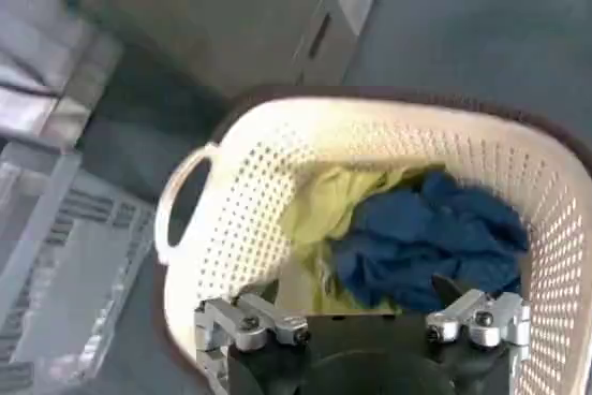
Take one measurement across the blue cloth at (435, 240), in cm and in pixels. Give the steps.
Actual span: about 23.3 cm
Opposite edges: (336, 271), (517, 215)
Span in pixels = sqrt((517 - 336)^2 + (271 - 215)^2) = 189 px
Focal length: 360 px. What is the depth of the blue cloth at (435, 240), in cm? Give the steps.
Distance from the camera = focal length * actual span / span in pixels = 360 * 23.3 / 189 = 44.4 cm
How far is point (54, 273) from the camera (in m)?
0.494
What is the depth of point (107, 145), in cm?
88.8
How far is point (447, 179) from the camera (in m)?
0.440
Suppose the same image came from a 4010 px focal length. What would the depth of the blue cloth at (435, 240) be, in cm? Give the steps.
Distance from the camera = focal length * actual span / span in pixels = 4010 * 23.3 / 189 = 494.4 cm
